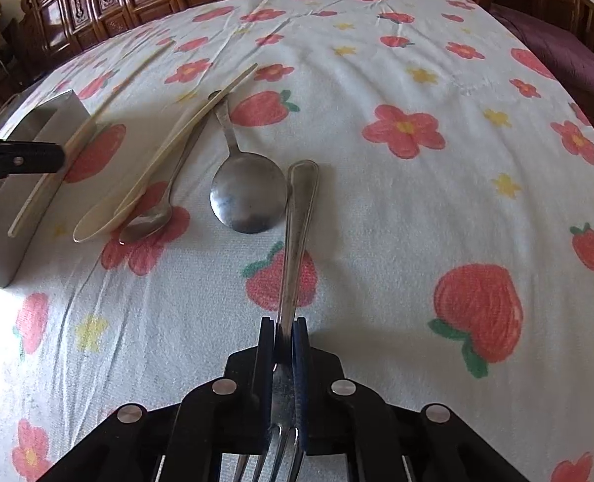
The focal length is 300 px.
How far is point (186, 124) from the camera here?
0.219m

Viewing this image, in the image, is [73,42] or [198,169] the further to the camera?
[73,42]

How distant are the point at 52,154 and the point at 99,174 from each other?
0.076 m

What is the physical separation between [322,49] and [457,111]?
0.504ft

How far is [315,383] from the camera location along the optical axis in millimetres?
83

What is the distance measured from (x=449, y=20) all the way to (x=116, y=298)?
49.4 cm

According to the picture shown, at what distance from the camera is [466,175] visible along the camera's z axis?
0.160 m

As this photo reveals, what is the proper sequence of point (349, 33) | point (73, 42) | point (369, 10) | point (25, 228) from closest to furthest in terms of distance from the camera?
point (25, 228) < point (349, 33) < point (369, 10) < point (73, 42)

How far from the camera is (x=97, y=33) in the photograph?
3.375 feet

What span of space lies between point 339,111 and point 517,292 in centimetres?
16.3

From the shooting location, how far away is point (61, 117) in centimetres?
20.8

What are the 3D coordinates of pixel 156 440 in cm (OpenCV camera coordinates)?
(-3.7, 5.3, 6.2)

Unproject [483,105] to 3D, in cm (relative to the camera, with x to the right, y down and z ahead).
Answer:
(15.0, -10.9, 19.3)

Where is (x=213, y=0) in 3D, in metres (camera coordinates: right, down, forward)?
(-0.330, -1.004, 0.934)

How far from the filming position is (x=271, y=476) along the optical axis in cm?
9.7

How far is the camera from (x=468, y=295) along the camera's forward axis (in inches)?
4.91

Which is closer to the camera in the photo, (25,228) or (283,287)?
(283,287)

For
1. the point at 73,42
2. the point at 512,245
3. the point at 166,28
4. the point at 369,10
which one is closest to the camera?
the point at 512,245

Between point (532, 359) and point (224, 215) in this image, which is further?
point (224, 215)

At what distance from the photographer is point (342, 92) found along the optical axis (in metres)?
0.217

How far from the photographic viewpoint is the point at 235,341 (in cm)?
13.0

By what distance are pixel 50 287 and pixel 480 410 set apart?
266mm

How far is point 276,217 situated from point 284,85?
140 millimetres
